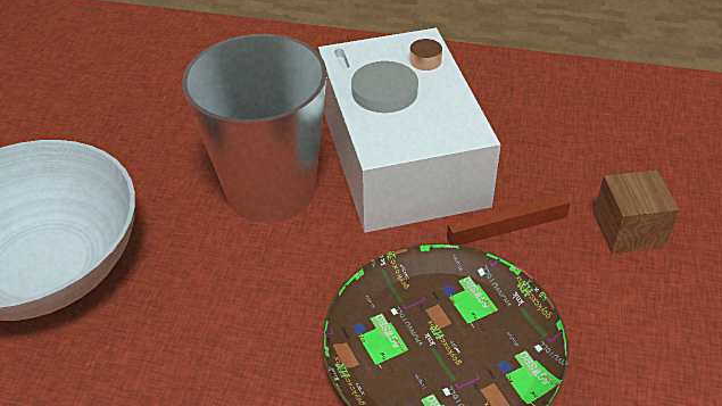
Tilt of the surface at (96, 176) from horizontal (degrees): 63
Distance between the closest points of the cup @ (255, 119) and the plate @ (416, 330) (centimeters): 7.1
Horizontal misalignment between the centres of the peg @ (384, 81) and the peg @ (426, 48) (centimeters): 4.6
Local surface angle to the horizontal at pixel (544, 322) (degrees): 30
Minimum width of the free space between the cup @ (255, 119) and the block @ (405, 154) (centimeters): 1.5
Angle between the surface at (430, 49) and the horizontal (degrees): 0
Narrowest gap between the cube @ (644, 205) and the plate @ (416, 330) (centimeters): 6.5
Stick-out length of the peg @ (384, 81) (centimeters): 0.9
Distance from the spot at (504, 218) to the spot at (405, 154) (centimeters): 8.2
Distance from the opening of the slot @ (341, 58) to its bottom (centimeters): 0.7
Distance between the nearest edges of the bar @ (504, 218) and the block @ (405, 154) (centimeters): 1.7
